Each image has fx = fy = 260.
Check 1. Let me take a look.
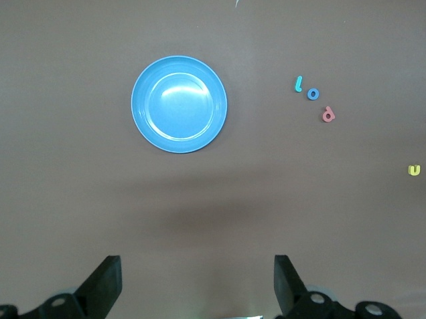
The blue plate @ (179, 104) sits 0.56 metres from the camera.
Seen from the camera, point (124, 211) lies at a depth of 0.60 metres.
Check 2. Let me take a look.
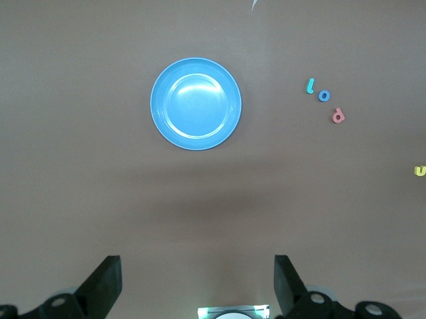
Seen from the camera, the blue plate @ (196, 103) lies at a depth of 0.58 metres.
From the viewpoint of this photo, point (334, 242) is 0.66 metres away.
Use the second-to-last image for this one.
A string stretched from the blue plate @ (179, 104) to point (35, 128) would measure 0.31 metres.
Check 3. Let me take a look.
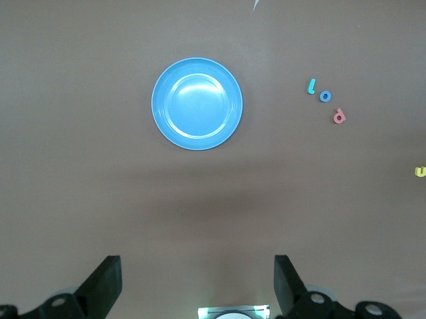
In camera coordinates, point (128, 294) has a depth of 0.68 metres.
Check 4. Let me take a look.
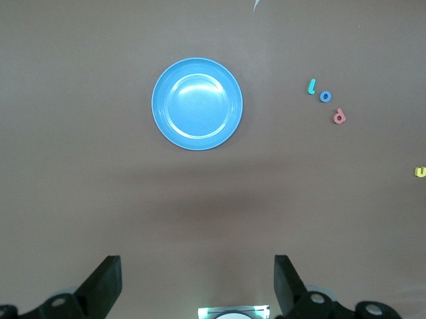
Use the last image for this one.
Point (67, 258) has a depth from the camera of 0.66 metres.
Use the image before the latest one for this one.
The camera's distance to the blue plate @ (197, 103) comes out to 0.58 metres.
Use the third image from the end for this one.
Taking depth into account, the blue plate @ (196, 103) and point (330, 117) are 0.31 metres apart.
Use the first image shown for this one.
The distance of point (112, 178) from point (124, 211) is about 0.08 metres.
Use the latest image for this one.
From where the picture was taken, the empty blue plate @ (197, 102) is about 0.58 metres away.
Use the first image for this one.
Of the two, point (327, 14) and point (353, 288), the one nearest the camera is point (327, 14).
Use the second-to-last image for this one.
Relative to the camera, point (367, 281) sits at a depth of 0.69 metres.
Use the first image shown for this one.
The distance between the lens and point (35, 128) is 0.56 metres.
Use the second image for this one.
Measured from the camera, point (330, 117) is 0.60 metres away.
